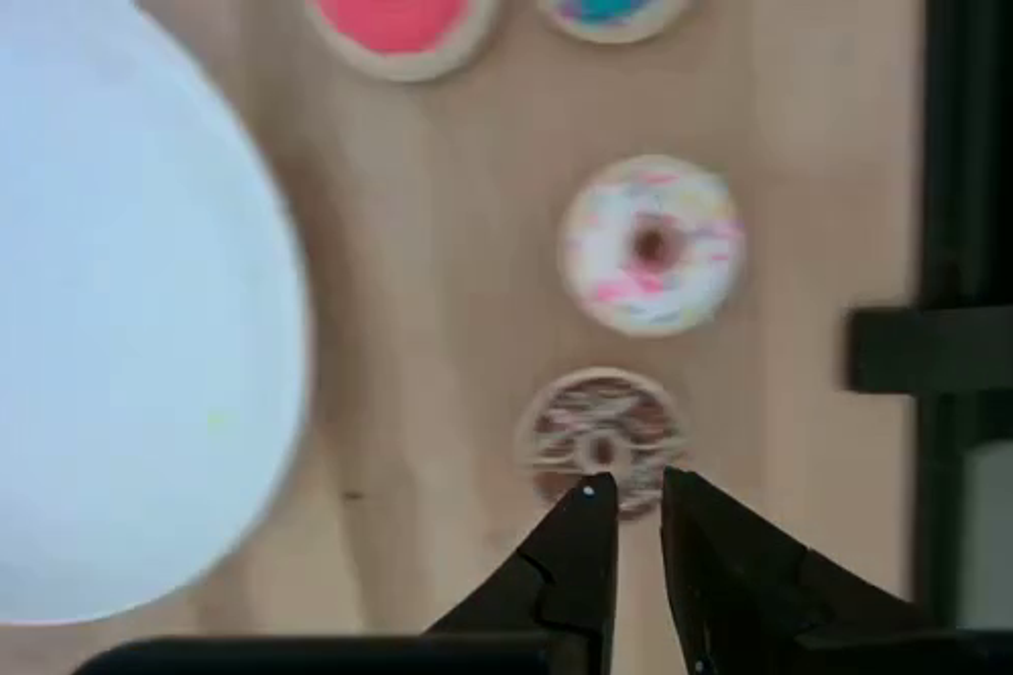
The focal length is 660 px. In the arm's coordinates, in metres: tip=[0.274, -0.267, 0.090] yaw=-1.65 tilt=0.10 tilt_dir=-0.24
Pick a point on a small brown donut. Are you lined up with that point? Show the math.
Small brown donut: pixel (603, 425)
Where the gripper would land: (600, 357)
Gap right in the image ~ 0.001 m
Gap up in the image ~ -0.023 m
Image right, in the arm's axes = (cos(yaw), sin(yaw)) = (cos(-1.65), sin(-1.65)) = (-0.079, -0.997)
Image up, in the arm's axes = (-sin(yaw), cos(yaw)) = (0.997, -0.079)
Move = gap right * image right + gap up * image up = 0.001 * (-0.079, -0.997) + (-0.023) * (0.997, -0.079) = (-0.023, 0.001) m
New position = tip + move = (0.274, -0.267) + (-0.023, 0.001) = (0.251, -0.266) m
Length of the move = sqrt((-0.023)**2 + 0.001**2) = 0.023 m
Lined up (within 0.02 m)? 0.023 >= 0.02, so no
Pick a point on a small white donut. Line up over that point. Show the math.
Small white donut: pixel (651, 242)
Where the gripper would land: (600, 357)
Gap right in the image ~ 0.015 m
Gap up in the image ~ 0.034 m
Image right, in the arm's axes = (cos(yaw), sin(yaw)) = (cos(-1.65), sin(-1.65)) = (-0.079, -0.997)
Image up, in the arm's axes = (-sin(yaw), cos(yaw)) = (0.997, -0.079)
Move = gap right * image right + gap up * image up = 0.015 * (-0.079, -0.997) + 0.034 * (0.997, -0.079) = (0.033, -0.018) m
New position = tip + move = (0.274, -0.267) + (0.033, -0.018) = (0.307, -0.285) m
Length of the move = sqrt(0.033**2 + (-0.018)**2) = 0.038 m
Lined up before the move (within 0.02 m)? 0.038 >= 0.02, so no
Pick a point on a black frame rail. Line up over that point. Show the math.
Black frame rail: pixel (963, 305)
Where the gripper would land: (600, 357)
Gap right in the image ~ 0.107 m
Gap up in the image ~ 0.016 m
Image right, in the arm's axes = (cos(yaw), sin(yaw)) = (cos(-1.65), sin(-1.65)) = (-0.079, -0.997)
Image up, in the arm's axes = (-sin(yaw), cos(yaw)) = (0.997, -0.079)
Move = gap right * image right + gap up * image up = 0.107 * (-0.079, -0.997) + 0.016 * (0.997, -0.079) = (0.007, -0.108) m
New position = tip + move = (0.274, -0.267) + (0.007, -0.108) = (0.281, -0.375) m
Length of the move = sqrt(0.007**2 + (-0.108)**2) = 0.108 m
Lined up before the move (within 0.02 m)? 0.108 >= 0.02, so no
